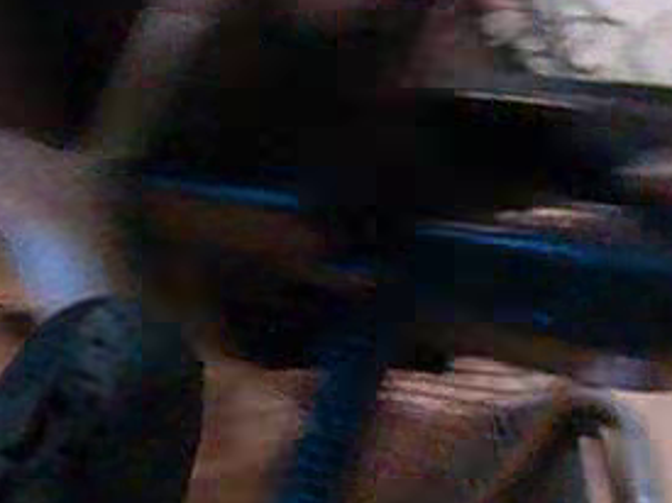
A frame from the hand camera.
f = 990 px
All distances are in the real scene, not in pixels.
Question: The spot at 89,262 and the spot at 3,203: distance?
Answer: I get 0.5 inches.

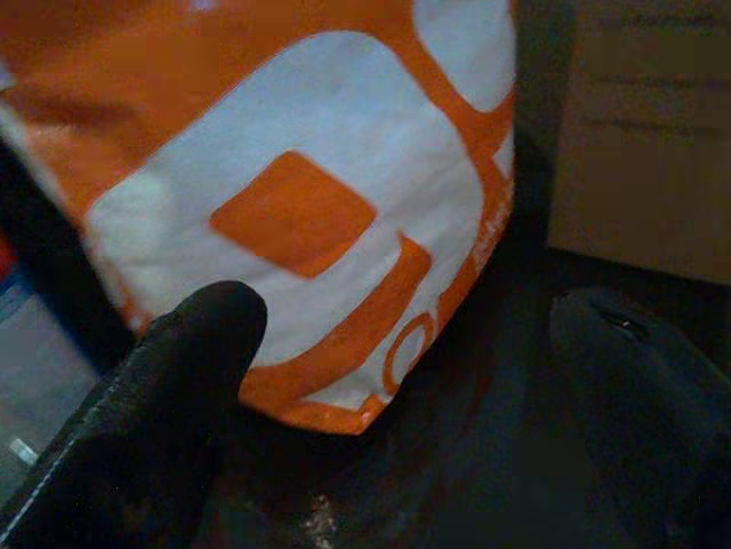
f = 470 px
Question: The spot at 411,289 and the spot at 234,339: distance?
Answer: I get 8.2 inches.

